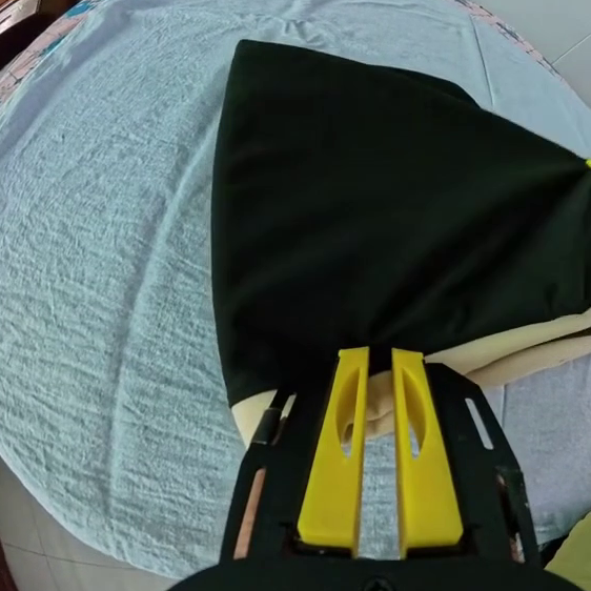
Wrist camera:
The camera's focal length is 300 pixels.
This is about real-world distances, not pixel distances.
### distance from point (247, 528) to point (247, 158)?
Looks like 9.6 inches.

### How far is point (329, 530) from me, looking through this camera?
2.1 inches or so.

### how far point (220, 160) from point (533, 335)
Roughly 11.2 inches.

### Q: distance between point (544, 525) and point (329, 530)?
About 13.5 inches.

